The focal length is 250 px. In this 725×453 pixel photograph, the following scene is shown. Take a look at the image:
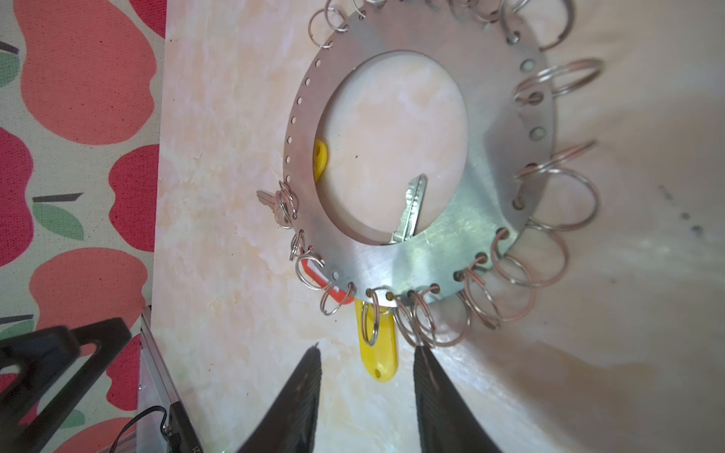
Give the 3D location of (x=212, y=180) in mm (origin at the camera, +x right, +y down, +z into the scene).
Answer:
(-161, -35, 265)

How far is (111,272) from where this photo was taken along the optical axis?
0.431 meters

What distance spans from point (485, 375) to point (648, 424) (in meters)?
0.045

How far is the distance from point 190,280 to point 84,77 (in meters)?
0.313

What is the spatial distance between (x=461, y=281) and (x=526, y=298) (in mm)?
23

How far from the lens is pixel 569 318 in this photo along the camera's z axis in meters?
0.086

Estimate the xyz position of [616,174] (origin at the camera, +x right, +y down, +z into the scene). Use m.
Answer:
(0.077, -0.012, 0.078)

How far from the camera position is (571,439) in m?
0.086

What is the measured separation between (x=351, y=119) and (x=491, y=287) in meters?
0.106

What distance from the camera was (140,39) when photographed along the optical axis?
0.384m

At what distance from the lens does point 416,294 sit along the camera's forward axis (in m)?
0.115

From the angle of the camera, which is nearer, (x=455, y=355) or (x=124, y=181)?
(x=455, y=355)

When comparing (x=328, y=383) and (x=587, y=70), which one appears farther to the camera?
(x=328, y=383)

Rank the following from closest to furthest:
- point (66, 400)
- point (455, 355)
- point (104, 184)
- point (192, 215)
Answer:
1. point (455, 355)
2. point (66, 400)
3. point (192, 215)
4. point (104, 184)

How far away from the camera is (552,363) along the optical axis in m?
0.089

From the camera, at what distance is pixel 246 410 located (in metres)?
0.228

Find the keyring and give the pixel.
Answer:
(431, 262)

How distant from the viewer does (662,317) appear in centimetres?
7.3
